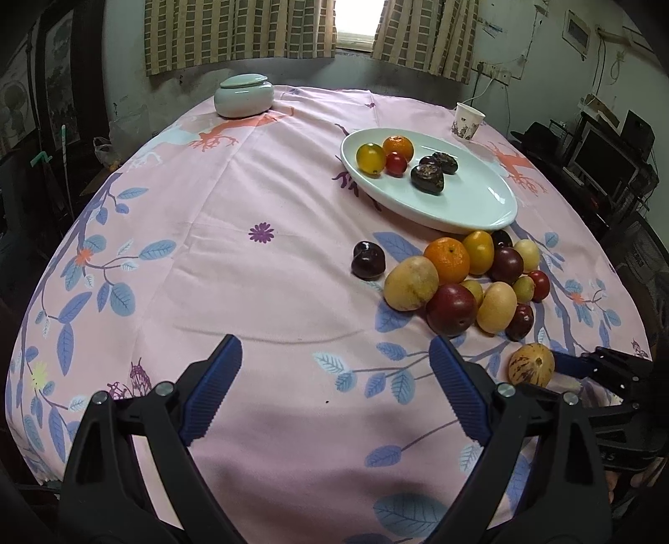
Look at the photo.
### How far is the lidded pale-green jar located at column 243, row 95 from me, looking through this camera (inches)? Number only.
16.8

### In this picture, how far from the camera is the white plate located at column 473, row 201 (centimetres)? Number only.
31.3

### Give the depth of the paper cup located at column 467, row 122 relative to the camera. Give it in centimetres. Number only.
45.3

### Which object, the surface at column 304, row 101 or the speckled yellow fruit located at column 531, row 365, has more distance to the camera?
surface at column 304, row 101

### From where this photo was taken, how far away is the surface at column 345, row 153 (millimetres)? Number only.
300

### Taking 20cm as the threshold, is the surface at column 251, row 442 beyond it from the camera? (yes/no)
No.

